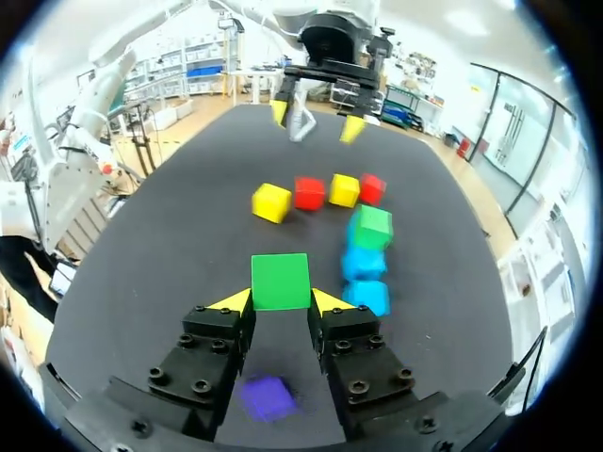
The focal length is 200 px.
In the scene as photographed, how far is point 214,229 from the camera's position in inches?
8.74

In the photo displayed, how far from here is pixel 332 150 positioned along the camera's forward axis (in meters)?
0.382

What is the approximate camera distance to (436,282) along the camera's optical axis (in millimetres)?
192

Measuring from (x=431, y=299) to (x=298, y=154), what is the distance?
0.316 meters

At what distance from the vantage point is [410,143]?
0.492 metres

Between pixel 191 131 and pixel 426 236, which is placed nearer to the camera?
pixel 426 236

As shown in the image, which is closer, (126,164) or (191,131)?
(126,164)

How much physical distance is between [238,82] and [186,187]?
3.772 metres

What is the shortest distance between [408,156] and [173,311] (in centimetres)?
55.2

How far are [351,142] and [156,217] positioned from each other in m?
0.415

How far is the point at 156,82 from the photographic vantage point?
5.924 ft

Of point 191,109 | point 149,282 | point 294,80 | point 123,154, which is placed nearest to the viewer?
point 149,282

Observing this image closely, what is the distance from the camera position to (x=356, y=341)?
0.198 feet

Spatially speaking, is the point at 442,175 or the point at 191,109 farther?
the point at 191,109

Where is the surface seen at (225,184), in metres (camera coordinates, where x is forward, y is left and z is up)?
(0.279, 0.092, 0.052)

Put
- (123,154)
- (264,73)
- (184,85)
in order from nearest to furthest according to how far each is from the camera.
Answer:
(264,73) < (123,154) < (184,85)

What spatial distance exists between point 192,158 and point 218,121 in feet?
0.650

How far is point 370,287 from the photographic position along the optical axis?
0.512 ft

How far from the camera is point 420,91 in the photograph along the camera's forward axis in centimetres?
291.9

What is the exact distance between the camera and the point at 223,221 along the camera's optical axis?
23.2 cm

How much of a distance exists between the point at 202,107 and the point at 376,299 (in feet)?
11.788

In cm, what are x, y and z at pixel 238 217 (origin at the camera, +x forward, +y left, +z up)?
(23.7, 6.1, 0.2)

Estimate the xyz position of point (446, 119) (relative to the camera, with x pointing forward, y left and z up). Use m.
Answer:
(3.056, -3.632, 2.323)
